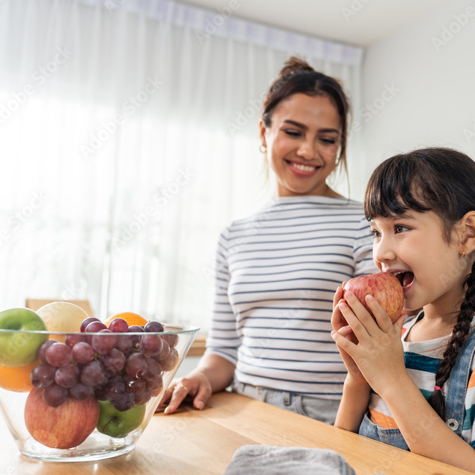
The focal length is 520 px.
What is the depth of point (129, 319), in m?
0.714
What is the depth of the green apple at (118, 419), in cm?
61.4
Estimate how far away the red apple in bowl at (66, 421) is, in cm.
57.6
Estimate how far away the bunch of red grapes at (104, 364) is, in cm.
57.6
